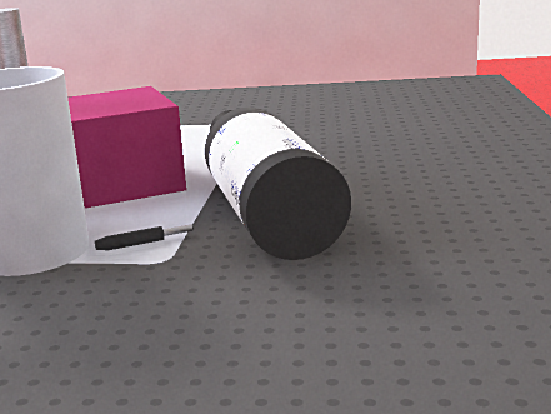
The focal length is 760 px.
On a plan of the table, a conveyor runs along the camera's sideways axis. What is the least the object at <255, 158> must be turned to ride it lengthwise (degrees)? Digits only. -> 75
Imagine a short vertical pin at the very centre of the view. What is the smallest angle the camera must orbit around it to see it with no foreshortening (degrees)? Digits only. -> 21
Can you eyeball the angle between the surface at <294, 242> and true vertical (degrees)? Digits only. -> 0
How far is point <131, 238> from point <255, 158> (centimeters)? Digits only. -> 8.5
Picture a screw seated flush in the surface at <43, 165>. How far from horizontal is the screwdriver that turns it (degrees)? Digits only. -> 0
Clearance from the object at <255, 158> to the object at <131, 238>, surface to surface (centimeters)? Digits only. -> 2.5
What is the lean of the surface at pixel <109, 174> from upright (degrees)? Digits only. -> 0
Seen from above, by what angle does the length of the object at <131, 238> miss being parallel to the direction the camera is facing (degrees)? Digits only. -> 70
